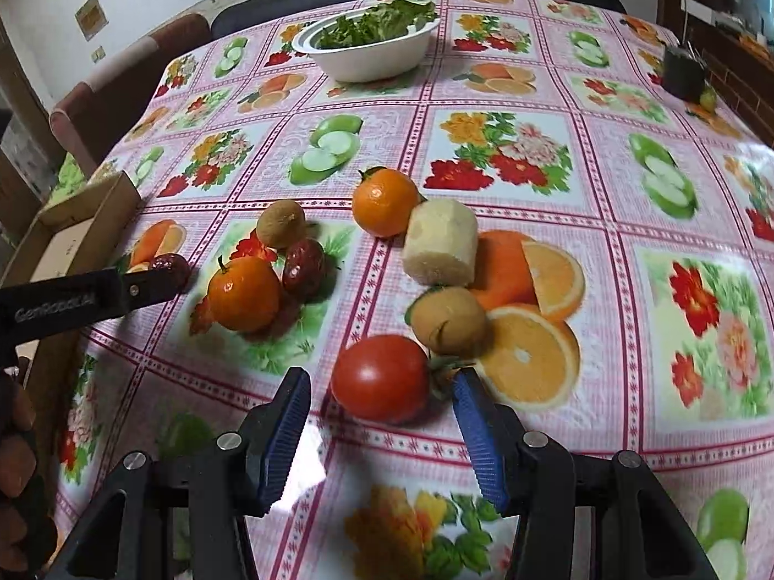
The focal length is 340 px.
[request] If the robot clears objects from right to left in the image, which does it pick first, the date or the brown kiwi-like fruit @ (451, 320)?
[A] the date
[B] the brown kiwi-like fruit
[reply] [B] the brown kiwi-like fruit
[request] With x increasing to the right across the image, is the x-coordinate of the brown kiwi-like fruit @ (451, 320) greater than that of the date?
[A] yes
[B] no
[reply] [A] yes
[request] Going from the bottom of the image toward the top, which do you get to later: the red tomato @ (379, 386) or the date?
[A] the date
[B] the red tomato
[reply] [A] the date
